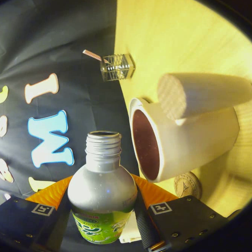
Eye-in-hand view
Quick one: depth of the bottle at (102, 190)? Answer in a sentence.
Answer: From where the picture was taken, the bottle at (102, 190) is about 8.4 centimetres away.
Quick one: depth of the spot at pixel (24, 57)? Answer in a sentence.
Answer: From where the picture was taken, the spot at pixel (24, 57) is about 58.7 centimetres away.
Quick one: depth of the spot at pixel (172, 186)? Answer in a sentence.
Answer: From where the picture was taken, the spot at pixel (172, 186) is about 26.0 centimetres away.
Quick one: depth of the spot at pixel (122, 36)? Answer in a sentence.
Answer: From where the picture was taken, the spot at pixel (122, 36) is about 40.2 centimetres away.
Quick one: depth of the spot at pixel (169, 166)? Answer in a sentence.
Answer: From where the picture was taken, the spot at pixel (169, 166) is about 8.4 centimetres away.
